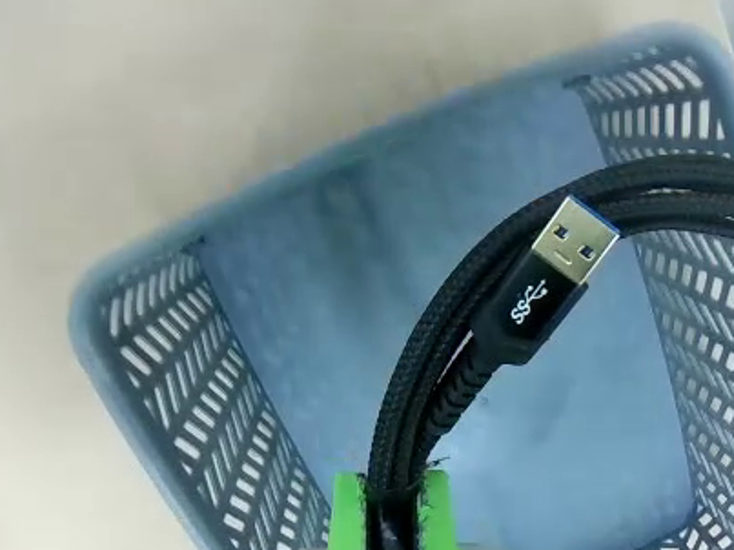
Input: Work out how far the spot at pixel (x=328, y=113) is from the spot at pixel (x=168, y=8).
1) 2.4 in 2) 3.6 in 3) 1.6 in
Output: 2
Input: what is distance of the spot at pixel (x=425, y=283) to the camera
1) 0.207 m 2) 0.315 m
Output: 2
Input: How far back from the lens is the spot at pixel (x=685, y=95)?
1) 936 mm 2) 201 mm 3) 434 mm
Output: 2
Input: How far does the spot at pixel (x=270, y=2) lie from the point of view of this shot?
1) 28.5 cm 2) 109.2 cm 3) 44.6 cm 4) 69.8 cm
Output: 1
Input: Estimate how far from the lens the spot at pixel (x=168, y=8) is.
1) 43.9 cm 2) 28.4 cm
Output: 2
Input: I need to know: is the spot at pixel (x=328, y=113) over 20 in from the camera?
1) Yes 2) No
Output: 2
